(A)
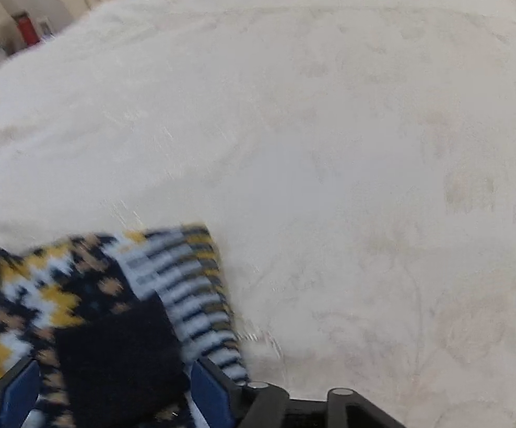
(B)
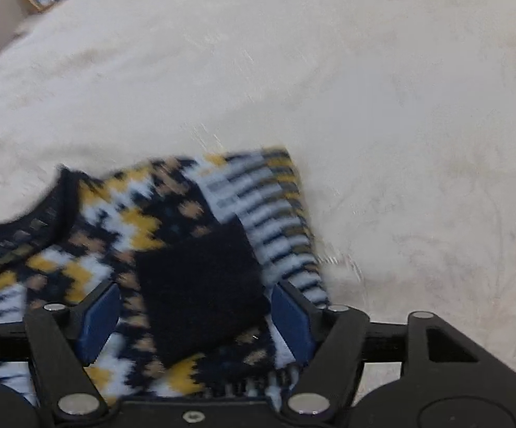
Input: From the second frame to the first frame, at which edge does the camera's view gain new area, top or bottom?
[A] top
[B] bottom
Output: A
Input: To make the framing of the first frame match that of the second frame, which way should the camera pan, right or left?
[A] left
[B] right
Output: A
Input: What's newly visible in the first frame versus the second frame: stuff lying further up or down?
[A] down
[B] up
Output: B
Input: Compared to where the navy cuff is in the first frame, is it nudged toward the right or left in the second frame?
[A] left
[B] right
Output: B
